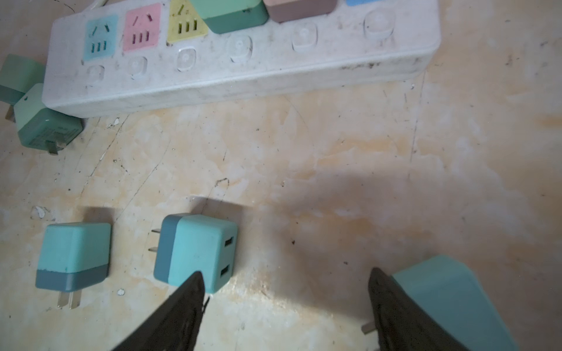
<question>Reading the image line by line, starting at the top like a page of text, which of the teal plug or the white power strip comes earlier?</question>
<answer>The white power strip.</answer>
<question>If the photo is cropped starting at the upper edge, would the white power strip be removed before the teal plug?</question>
<answer>Yes.</answer>
